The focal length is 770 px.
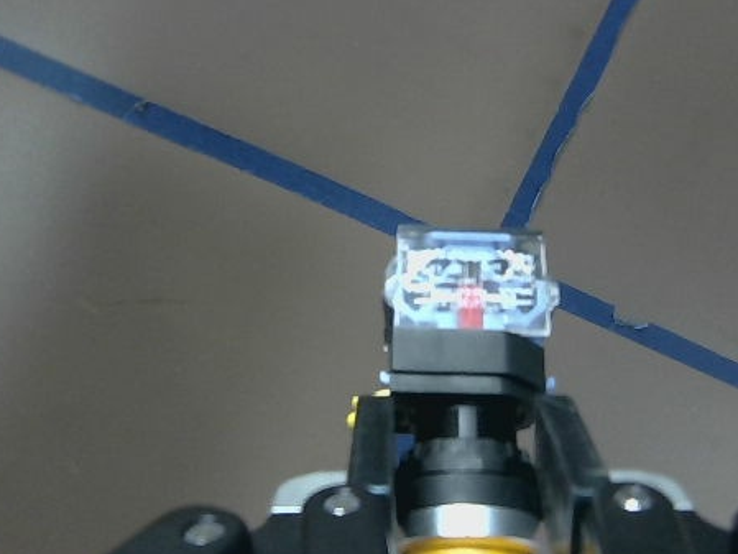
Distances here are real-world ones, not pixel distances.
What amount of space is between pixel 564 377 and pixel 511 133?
94 millimetres

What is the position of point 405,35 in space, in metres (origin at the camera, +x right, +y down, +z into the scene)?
(0.013, -0.086, 0.272)

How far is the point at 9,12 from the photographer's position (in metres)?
0.259

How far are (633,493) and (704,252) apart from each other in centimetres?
20.4

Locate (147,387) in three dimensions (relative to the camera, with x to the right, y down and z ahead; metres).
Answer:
(-0.077, 0.038, 0.275)

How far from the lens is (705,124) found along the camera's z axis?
0.938ft

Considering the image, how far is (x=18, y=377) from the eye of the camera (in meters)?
0.270

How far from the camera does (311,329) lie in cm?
27.8

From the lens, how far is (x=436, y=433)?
148mm

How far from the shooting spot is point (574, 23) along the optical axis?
0.911 feet

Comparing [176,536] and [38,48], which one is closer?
[176,536]

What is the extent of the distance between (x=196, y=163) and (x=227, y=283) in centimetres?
4.3

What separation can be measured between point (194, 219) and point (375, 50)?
0.087 meters

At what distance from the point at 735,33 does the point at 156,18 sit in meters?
0.213

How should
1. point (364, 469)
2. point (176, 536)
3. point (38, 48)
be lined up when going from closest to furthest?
point (176, 536)
point (364, 469)
point (38, 48)

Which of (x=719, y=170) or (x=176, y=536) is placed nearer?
(x=176, y=536)

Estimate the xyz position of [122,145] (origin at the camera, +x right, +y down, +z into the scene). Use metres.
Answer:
(-0.084, -0.045, 0.266)

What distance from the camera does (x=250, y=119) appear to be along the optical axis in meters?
0.270

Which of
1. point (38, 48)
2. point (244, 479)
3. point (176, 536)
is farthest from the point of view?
point (244, 479)

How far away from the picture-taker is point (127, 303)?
0.890 feet

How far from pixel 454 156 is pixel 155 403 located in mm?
138

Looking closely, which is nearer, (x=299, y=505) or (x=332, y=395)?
(x=299, y=505)

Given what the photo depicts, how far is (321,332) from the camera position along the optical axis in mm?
279
